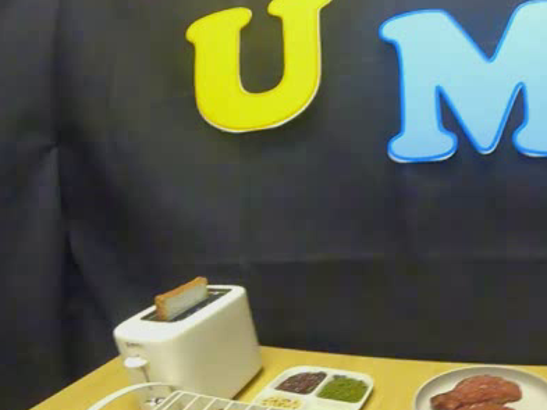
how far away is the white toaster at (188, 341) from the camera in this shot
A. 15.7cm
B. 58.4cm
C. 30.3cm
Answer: B. 58.4cm
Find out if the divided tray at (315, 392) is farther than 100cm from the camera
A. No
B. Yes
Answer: A. No
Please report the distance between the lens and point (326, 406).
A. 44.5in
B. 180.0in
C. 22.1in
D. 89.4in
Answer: C. 22.1in
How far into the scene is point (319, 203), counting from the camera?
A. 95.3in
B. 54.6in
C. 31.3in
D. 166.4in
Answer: C. 31.3in
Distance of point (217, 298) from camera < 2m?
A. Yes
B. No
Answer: A. Yes
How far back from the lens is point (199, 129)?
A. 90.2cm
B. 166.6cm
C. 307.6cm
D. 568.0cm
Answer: A. 90.2cm
